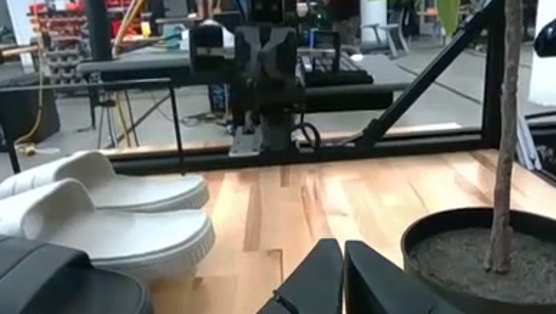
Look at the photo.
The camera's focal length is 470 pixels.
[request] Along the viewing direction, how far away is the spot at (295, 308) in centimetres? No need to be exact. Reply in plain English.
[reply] Seen from the camera, the spot at (295, 308) lies at a depth of 7 cm.
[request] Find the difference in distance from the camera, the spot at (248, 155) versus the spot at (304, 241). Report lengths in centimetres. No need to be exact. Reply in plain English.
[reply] Along the optical axis, the spot at (248, 155) lies beyond the spot at (304, 241) by 25 cm.
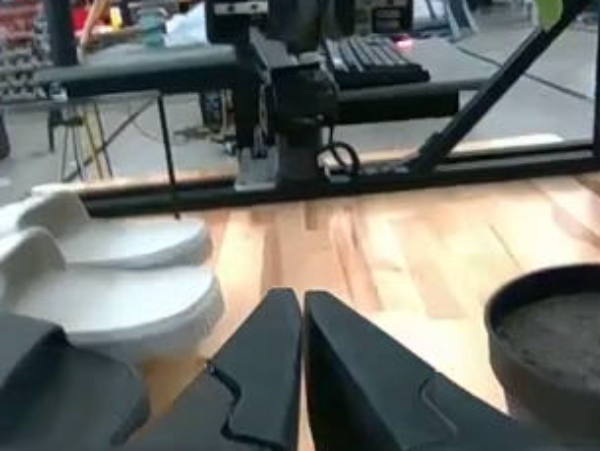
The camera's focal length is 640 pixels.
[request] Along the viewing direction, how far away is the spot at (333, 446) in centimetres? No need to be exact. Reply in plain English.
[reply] Seen from the camera, the spot at (333, 446) lies at a depth of 8 cm.
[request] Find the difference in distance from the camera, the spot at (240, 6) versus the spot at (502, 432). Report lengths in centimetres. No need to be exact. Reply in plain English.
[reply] Along the optical axis, the spot at (240, 6) lies beyond the spot at (502, 432) by 49 cm.
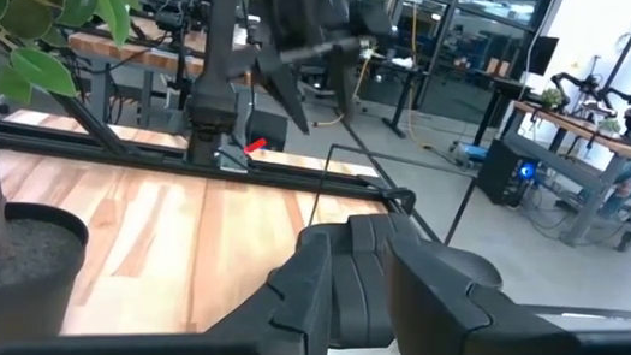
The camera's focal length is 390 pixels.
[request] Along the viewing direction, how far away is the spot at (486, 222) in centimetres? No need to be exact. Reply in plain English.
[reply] Seen from the camera, the spot at (486, 222) lies at a depth of 307 cm.
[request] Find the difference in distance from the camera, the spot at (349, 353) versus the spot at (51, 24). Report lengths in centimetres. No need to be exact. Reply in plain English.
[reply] Along the optical axis, the spot at (349, 353) lies beyond the spot at (51, 24) by 12 cm.
